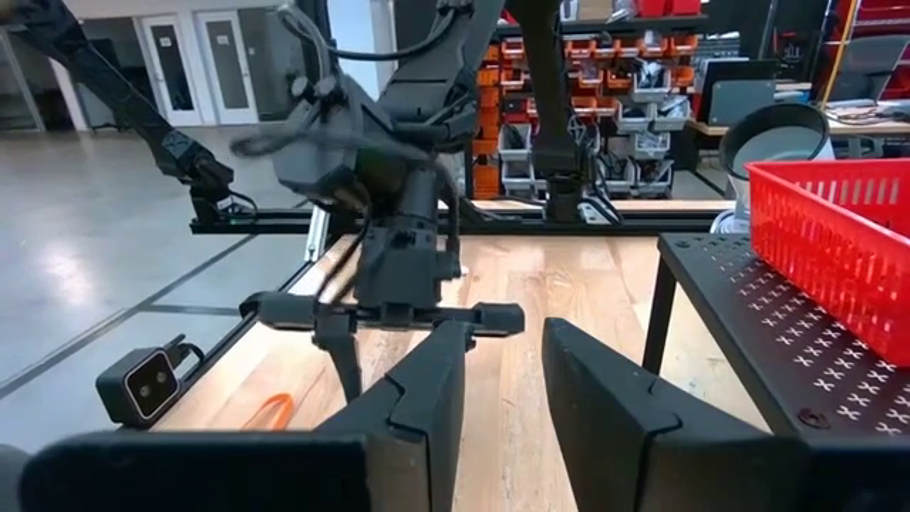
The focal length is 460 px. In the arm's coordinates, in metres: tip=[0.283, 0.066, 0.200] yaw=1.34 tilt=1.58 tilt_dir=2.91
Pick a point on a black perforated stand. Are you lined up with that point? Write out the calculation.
Black perforated stand: pixel (826, 390)
Where the gripper would land if lowered straight down: below the picture
Gap right in the picture ≈ 0.133 m
Gap up in the picture ≈ 0.057 m
Picture right, in the arm's axes = (cos(yaw), sin(yaw)) = (cos(1.34), sin(1.34)) = (0.229, 0.973)
Picture up, in the arm's axes = (-sin(yaw), cos(yaw)) = (-0.973, 0.229)
Move = gap right × picture right + gap up × picture up = 0.133 × (0.229, 0.973) + 0.057 × (-0.973, 0.229) = (-0.025, 0.142) m
New position = tip + move = (0.283, 0.066) + (-0.025, 0.142) = (0.258, 0.208) m
Distance to move = √((-0.025)² + 0.142²) = 0.144 m
Lined up (within 0.02 m)? 0.144 ≥ 0.02, so no
